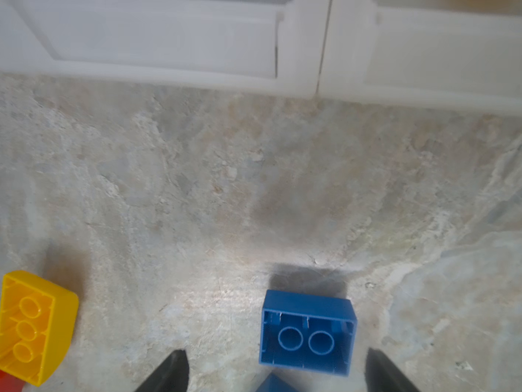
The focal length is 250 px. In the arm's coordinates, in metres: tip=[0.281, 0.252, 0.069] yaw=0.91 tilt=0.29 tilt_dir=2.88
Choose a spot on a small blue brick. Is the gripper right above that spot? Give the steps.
Small blue brick: at (308, 327)
Spot straight below the gripper: (282, 311)
Offset right in the picture ≈ 0.013 m
Offset up in the picture ≈ -0.009 m
Picture right, in the arm's axes = (cos(yaw), sin(yaw)) = (cos(0.91), sin(0.91)) = (0.614, 0.790)
Picture up, in the arm's axes = (-sin(yaw), cos(yaw)) = (-0.790, 0.614)
Move = offset right × picture right + offset up × picture up = 0.013 × (0.614, 0.790) + (-0.009) × (-0.790, 0.614) = (0.015, 0.005) m
Goal = tip + move = (0.281, 0.252) + (0.015, 0.005) = (0.296, 0.257) m
Distance to move = √(0.015² + 0.005²) = 0.016 m
Lined up (within 0.02 m)? 0.016 < 0.02, so yes
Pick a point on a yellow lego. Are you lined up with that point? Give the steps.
Yellow lego: at (37, 306)
Spot straight below the gripper: (282, 311)
Offset right in the picture ≈ -0.143 m
Offset up in the picture ≈ -0.006 m (as if seen from straight overhead; perspective puts the point's pixel above the landing spot)
Picture right, in the arm's axes = (cos(yaw), sin(yaw)) = (cos(0.91), sin(0.91)) = (0.614, 0.790)
Picture up, in the arm's axes = (-sin(yaw), cos(yaw)) = (-0.790, 0.614)
Move = offset right × picture right + offset up × picture up = -0.143 × (0.614, 0.790) + (-0.006) × (-0.790, 0.614) = (-0.083, -0.117) m
Goal = tip + move = (0.281, 0.252) + (-0.083, -0.117) = (0.198, 0.135) m
Distance to move = √((-0.083)² + (-0.117)²) = 0.143 m
Lined up (within 0.02 m)? 0.143 ≥ 0.02, so no
